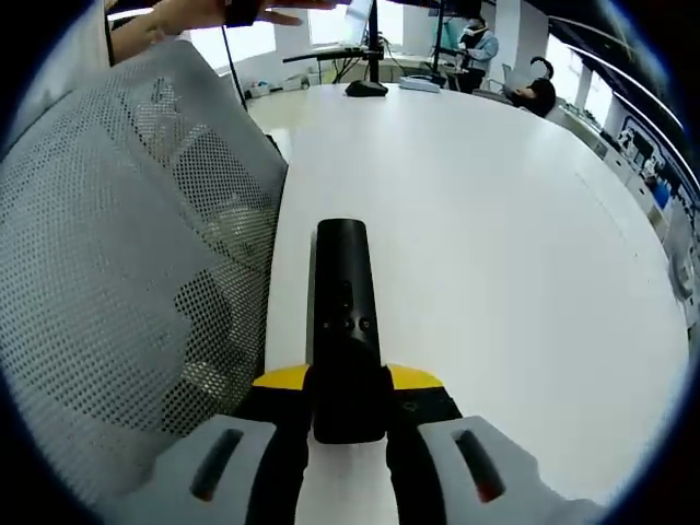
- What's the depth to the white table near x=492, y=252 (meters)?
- 0.174 m
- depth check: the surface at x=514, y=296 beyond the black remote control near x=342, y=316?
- Yes
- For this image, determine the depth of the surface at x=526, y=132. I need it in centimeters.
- 37.5 cm
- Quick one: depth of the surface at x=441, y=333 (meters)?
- 0.138 m
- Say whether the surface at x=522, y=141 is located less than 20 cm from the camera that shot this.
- No
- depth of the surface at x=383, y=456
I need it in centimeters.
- 9.5 cm
